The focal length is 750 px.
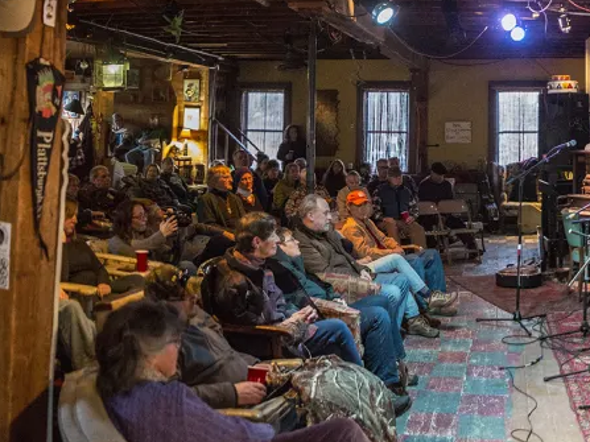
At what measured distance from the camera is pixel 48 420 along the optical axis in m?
2.80

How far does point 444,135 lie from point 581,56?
9.69 feet

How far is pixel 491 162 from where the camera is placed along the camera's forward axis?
13947mm

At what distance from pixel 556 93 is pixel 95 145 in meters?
6.76

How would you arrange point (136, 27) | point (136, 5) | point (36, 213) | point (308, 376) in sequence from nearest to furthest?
point (36, 213), point (308, 376), point (136, 5), point (136, 27)

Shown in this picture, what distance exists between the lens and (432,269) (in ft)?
22.9

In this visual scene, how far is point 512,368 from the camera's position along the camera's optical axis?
517cm

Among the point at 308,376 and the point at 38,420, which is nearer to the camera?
the point at 38,420

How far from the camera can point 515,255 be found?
1060 cm

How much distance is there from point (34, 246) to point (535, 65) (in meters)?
12.7

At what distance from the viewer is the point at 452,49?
42.1ft

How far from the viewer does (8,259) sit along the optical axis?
2656mm

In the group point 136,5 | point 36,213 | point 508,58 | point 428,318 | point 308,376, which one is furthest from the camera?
point 508,58

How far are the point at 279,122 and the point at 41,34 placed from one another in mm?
12850

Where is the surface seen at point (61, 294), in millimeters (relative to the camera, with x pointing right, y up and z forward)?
(-1221, -385, 4052)

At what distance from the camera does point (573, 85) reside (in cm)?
993

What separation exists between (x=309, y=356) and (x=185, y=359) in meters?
0.90

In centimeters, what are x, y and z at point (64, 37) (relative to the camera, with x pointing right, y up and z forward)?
(-86, 70, 286)

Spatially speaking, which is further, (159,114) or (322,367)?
(159,114)

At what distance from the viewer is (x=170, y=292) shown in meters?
4.08

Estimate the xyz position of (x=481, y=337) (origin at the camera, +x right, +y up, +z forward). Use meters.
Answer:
(1.54, -0.95, 6.08)

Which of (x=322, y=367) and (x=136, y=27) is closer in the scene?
(x=322, y=367)

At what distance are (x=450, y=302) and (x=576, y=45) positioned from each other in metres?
8.26
